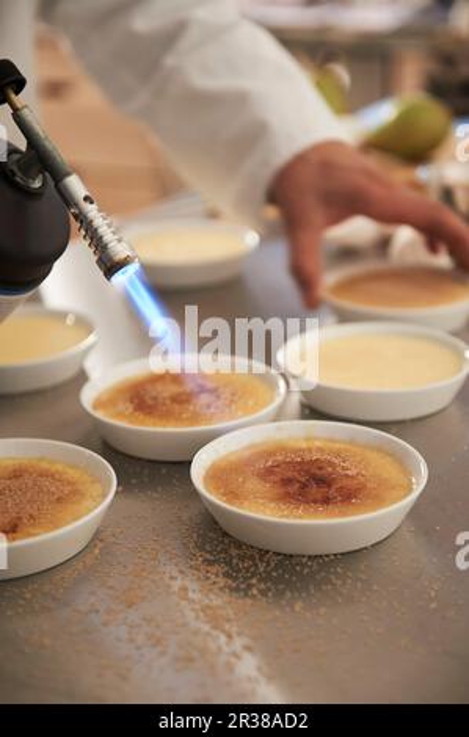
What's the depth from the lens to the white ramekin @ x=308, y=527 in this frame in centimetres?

Somewhere near 82.9cm.

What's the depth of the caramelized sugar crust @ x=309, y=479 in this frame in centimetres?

Somewhere near 89.0cm.

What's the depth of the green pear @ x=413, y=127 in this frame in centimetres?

Somewhere near 149.5cm.

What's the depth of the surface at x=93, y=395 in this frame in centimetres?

Somewhere near 102.4cm.

